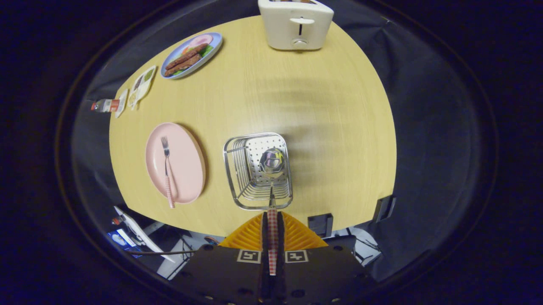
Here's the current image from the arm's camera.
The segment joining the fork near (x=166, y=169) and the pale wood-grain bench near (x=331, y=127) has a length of 37.9cm.
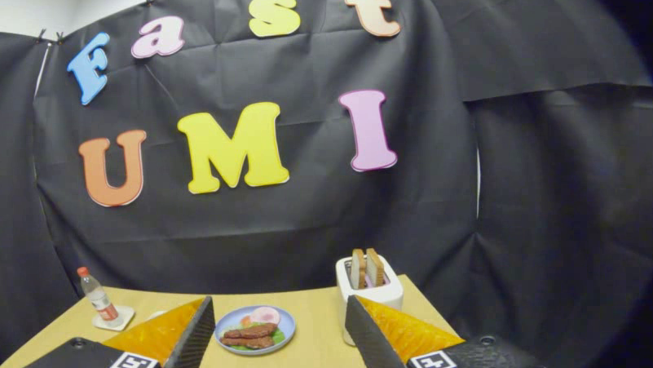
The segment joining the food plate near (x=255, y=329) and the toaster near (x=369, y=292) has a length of 28.1cm.
